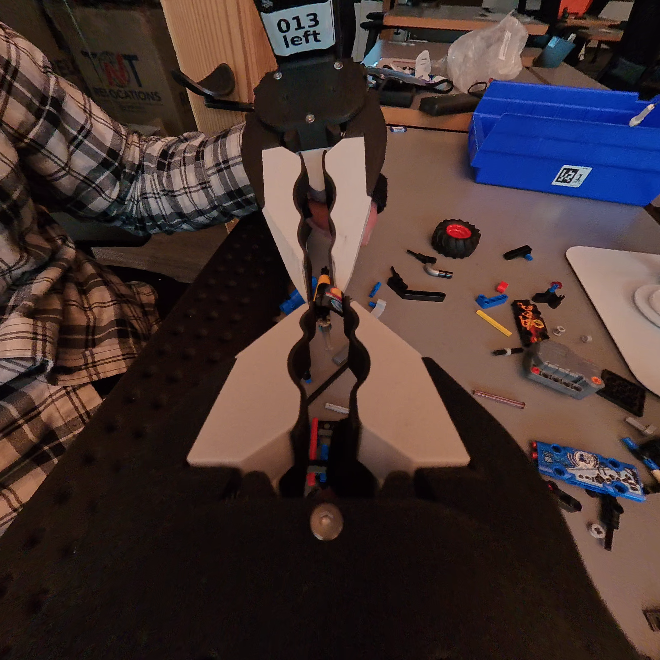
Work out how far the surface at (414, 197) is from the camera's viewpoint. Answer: I'd say 45.0 centimetres.
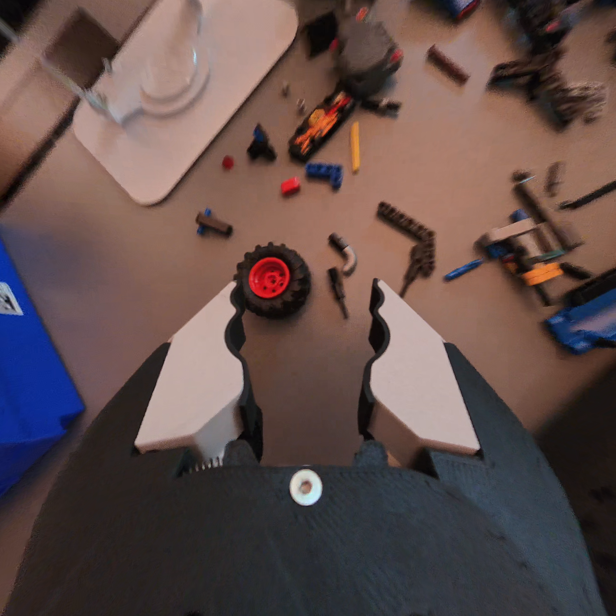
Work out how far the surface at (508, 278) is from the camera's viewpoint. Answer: I'd say 17.3 centimetres.
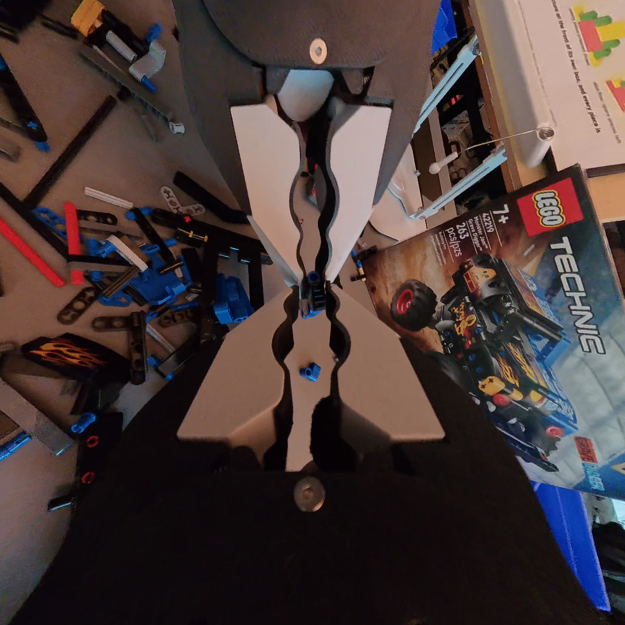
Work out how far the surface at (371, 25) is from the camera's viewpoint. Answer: I'd say 8.7 centimetres.
